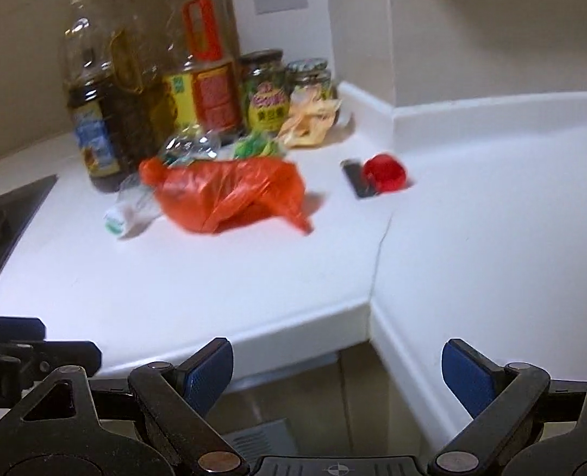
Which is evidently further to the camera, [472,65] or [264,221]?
[472,65]

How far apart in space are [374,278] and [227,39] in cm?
47.6

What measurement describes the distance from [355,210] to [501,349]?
0.195m

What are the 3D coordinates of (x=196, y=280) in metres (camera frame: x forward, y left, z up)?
(0.321, 0.078, -0.033)

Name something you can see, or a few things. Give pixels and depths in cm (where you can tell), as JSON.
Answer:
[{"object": "crumpled orange plastic bag", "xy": [230, 195], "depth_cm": 36.0}, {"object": "red cap", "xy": [383, 171], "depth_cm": 38.6}, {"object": "clear plastic bottle", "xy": [138, 203]}]

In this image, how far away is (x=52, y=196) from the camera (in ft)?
1.836

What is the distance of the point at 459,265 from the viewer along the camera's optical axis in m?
0.284

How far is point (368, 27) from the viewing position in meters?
0.443

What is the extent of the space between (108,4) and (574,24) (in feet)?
2.270

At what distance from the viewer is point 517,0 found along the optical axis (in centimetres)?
38.7

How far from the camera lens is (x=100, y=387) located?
8.2 cm

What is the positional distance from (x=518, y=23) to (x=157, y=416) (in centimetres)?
54.5

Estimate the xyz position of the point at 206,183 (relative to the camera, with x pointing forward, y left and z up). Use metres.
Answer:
(0.358, 0.078, 0.049)

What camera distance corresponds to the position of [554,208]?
0.327m

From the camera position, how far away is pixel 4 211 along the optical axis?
0.540 meters

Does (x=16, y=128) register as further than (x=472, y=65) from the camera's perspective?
Yes

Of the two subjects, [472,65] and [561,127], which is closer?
[472,65]

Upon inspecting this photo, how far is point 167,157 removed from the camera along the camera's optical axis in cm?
50.6
